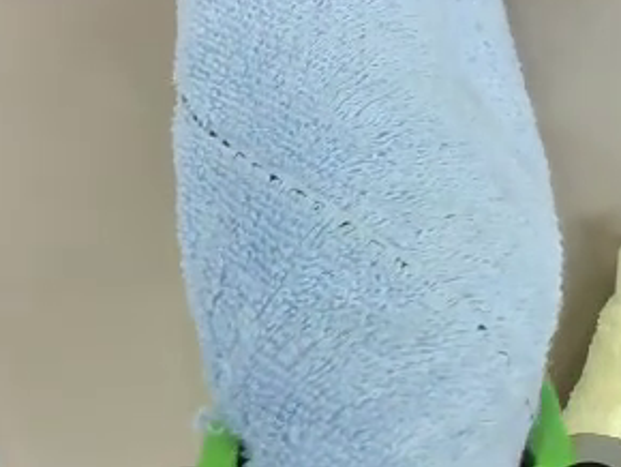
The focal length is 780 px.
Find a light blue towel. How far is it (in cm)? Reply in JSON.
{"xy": [371, 234], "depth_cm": 11.4}
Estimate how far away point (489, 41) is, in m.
0.134
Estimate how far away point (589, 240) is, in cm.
25.8
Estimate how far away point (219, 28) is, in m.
0.133
